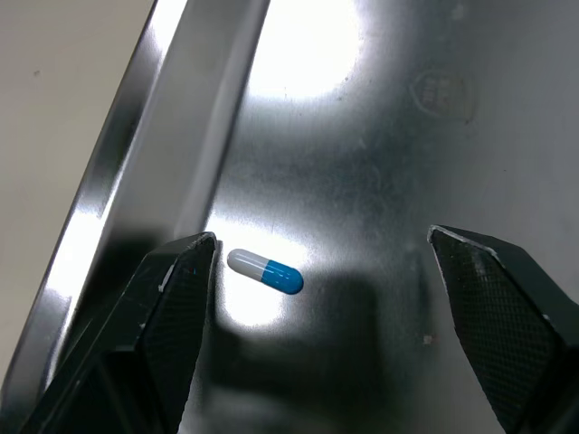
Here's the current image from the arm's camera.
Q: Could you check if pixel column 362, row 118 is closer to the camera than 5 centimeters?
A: no
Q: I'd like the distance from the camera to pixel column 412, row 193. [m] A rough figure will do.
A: ~0.11 meters
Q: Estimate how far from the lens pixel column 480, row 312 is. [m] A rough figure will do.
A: ~0.08 meters
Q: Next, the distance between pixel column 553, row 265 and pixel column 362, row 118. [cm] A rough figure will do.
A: ~8 centimeters
